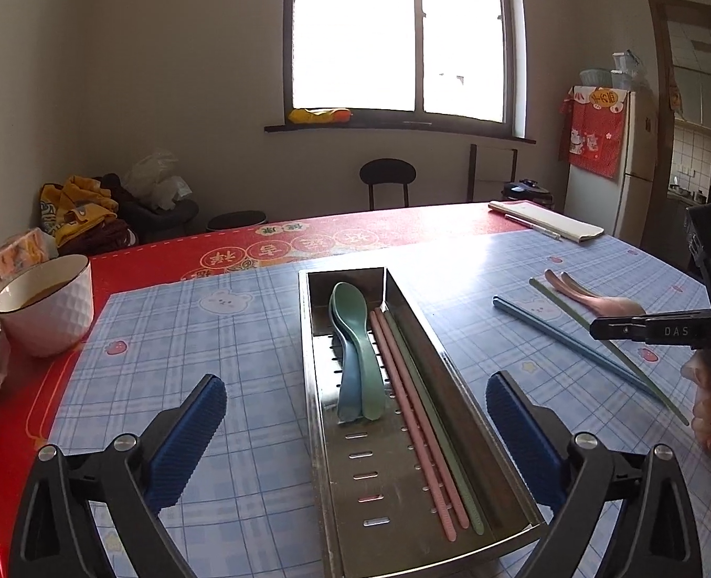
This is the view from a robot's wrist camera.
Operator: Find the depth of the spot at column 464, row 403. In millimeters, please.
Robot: 174 millimeters
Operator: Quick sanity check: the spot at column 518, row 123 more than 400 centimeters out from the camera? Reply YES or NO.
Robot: NO
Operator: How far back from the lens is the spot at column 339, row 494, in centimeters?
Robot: 15.7 centimeters
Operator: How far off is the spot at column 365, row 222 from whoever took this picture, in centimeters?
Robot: 60.3 centimeters
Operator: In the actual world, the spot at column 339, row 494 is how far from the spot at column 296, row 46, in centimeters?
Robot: 155.3 centimeters
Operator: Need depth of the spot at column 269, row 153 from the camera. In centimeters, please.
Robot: 117.8 centimeters
